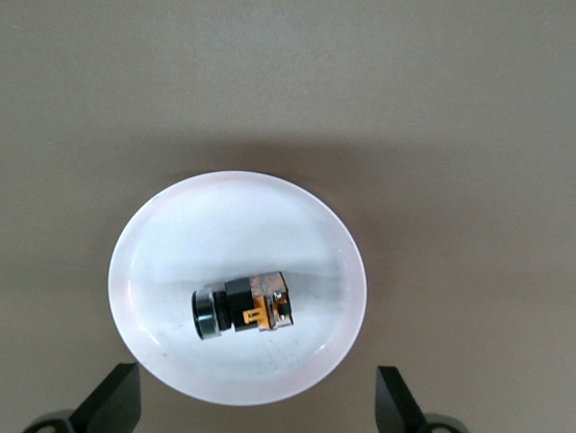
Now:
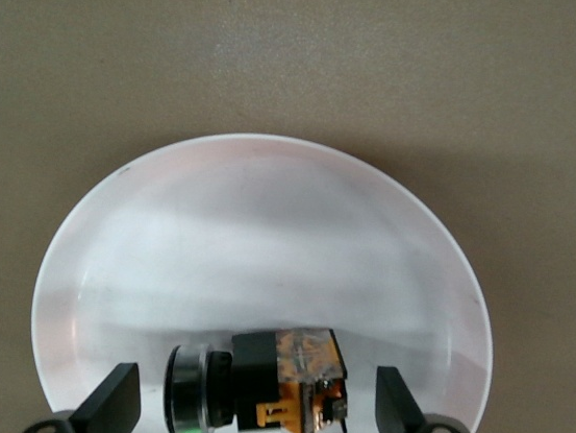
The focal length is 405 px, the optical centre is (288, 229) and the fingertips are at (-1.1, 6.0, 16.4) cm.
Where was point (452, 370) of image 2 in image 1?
[349, 285]
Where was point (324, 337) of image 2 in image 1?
[276, 276]
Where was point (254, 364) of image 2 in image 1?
[239, 293]
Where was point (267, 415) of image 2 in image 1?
[249, 317]
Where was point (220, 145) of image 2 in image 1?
[205, 178]
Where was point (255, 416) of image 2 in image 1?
[243, 318]
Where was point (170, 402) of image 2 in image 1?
[197, 319]
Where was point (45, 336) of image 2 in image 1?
[115, 299]
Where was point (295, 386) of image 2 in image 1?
[261, 299]
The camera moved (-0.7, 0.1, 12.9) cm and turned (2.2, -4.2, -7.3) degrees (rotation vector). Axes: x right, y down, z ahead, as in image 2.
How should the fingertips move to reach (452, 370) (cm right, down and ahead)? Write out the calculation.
Same point in image 1: (349, 285)
Lens distortion: small
Corrected for the turn = (349, 285) rotated by (-2.2, 4.2, 7.3) degrees = (371, 311)
Disparity in x = 371 − 452 = -81 px
Pixels from centre = 371 − 288 = 83 px
Depth = (focal length × move right − pixels from centre × move ahead) / disparity = (405 × (-0.7) − 83 × 12.9) / (-81) = (-283.5 − 1070.7) / (-81) = -1354.2 / (-81) = 16.7 cm
Right of the camera ≈ 6.9 cm
Down from the camera ≈ 5.9 cm
From the fingertips = (right, down, depth) − fingertips = (6.9, 5.9, 16.7) − (-1.1, 6.0, 16.4) = (8.0, -0.1, 0.3) cm
Between the fingers? no
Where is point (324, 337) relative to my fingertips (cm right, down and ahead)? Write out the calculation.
Same point in image 1: (276, 276)
Lens distortion: small
Corrected for the turn = (276, 276) rotated by (-2.2, 4.2, 7.3) degrees = (299, 292)
Disparity in y = 292 − 337 = -45 px
Pixels from centre = 292 − 229 = 63 px
Depth = (focal length × move down − pixels from centre × move ahead) / disparity = (405 × 0.1 − 63 × 12.9) / (-45) = (40.5 − 812.7) / (-45) = -772.2 / (-45) = 17.2 cm
Right of the camera = (x − centre x) × depth / focal length = (324 − 288) × 17.2 / 405 = 1.5 cm
Down from the camera = (y − centre y) × depth / focal length = (337 − 229) × 17.2 / 405 = 4.6 cm
From the fingertips = (right, down, depth) − fingertips = (1.5, 4.6, 17.2) − (-1.1, 6.0, 16.4) = (2.6, -1.4, 0.8) cm
Between the fingers? maybe
